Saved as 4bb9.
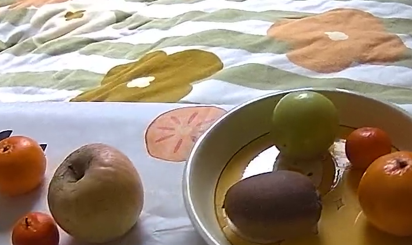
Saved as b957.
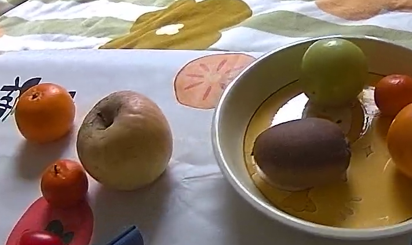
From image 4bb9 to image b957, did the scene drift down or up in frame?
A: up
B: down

A

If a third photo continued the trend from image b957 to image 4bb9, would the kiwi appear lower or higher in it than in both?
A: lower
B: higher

A

